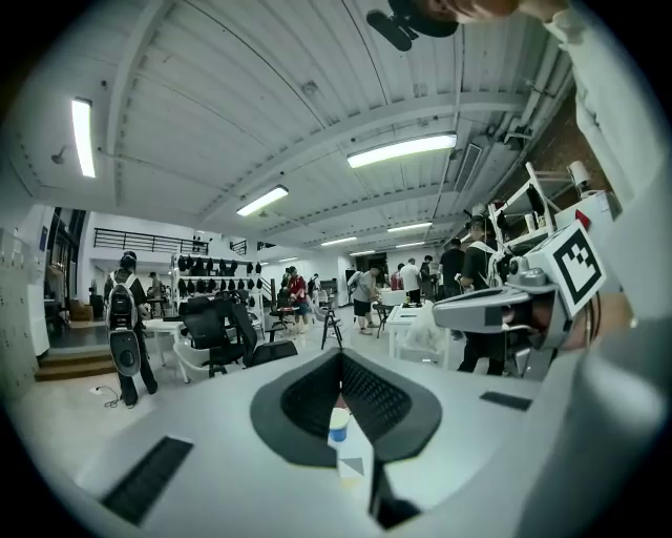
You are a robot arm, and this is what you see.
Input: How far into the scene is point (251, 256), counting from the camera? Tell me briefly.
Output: That's 4.3 meters.
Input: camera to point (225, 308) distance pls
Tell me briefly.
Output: The depth is 2.6 meters.
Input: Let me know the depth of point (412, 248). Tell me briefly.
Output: Close to 4.6 meters.
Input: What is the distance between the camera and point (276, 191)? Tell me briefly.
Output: Close to 2.1 meters.
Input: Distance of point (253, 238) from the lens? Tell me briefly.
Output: The depth is 4.3 meters.
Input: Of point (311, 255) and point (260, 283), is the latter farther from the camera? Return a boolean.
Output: False
